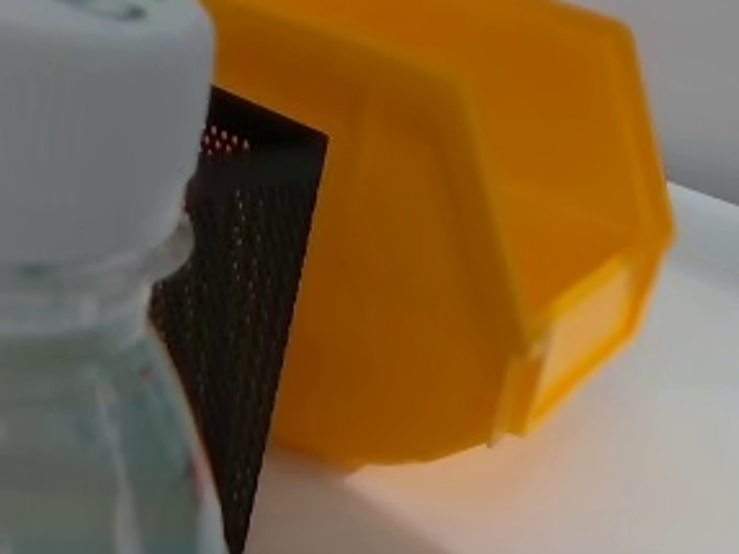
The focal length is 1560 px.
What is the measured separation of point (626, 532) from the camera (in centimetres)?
44.4

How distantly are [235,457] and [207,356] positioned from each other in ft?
0.118

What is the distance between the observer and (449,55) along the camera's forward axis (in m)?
0.515

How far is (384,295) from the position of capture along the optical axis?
411 millimetres

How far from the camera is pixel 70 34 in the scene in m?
0.111

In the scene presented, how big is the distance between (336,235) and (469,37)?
12.6 cm

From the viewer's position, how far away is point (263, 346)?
36.2cm

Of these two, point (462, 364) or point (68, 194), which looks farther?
point (462, 364)

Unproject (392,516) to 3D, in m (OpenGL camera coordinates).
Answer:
(0.006, -0.065, -0.425)

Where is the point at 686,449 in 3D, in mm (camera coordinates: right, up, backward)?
(104, -56, -506)

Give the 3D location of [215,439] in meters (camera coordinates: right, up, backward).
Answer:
(-0.035, -0.037, -0.358)

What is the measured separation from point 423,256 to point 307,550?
8.1 cm

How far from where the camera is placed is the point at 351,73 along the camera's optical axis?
1.287ft

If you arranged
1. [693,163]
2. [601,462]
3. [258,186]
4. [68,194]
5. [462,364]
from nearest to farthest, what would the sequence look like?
[68,194] → [258,186] → [462,364] → [601,462] → [693,163]

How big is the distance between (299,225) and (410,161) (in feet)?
0.162

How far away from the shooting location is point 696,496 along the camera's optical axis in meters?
0.475

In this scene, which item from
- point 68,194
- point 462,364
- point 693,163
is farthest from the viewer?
point 693,163

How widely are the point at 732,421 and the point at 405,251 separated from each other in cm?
18.4

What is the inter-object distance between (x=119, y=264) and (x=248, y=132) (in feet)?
0.784

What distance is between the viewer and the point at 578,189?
50.8 centimetres

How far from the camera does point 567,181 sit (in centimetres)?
50.9
